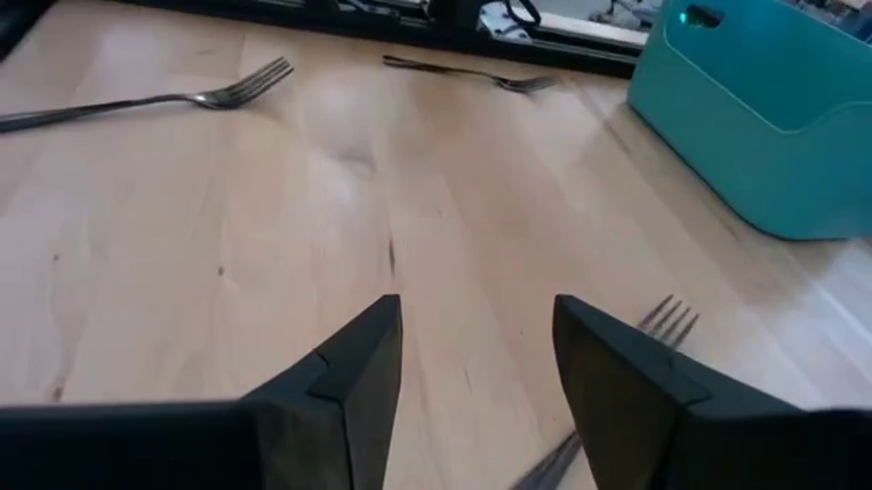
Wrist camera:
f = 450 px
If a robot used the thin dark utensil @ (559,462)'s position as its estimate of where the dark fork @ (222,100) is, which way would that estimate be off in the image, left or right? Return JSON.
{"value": "right"}

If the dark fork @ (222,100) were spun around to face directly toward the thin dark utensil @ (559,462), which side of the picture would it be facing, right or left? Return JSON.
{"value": "right"}

